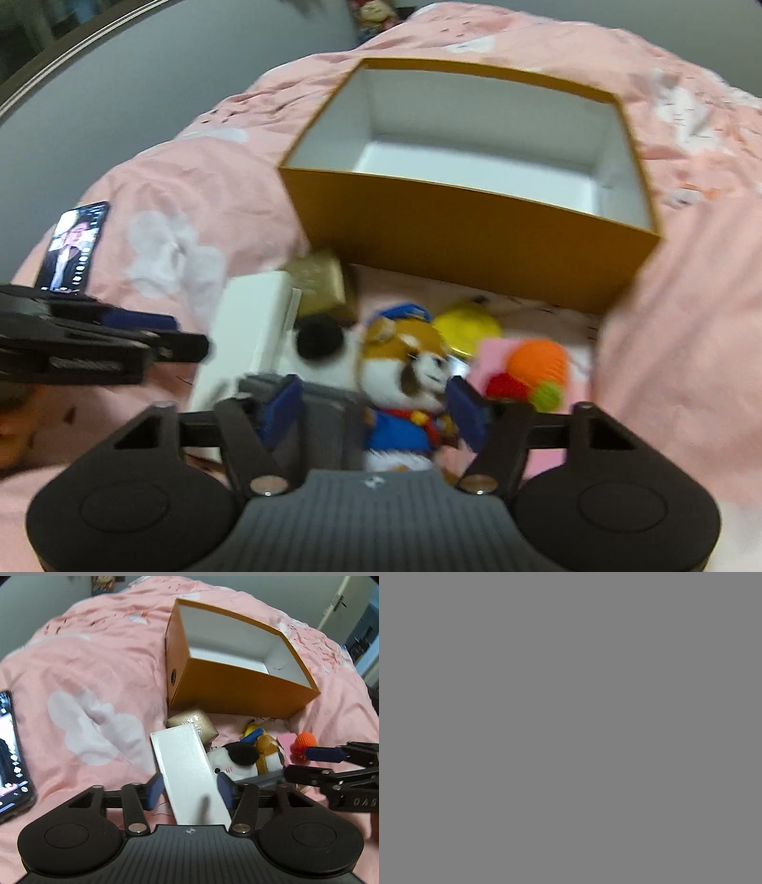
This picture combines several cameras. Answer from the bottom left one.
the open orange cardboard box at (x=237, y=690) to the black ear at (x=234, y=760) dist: 11.5 centimeters
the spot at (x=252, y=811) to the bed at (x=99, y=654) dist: 27.3 centimeters
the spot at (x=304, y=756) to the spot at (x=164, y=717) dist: 24.0 centimeters
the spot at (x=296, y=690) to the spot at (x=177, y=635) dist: 23.9 centimeters
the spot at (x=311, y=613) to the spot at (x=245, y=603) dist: 170.8 centimeters
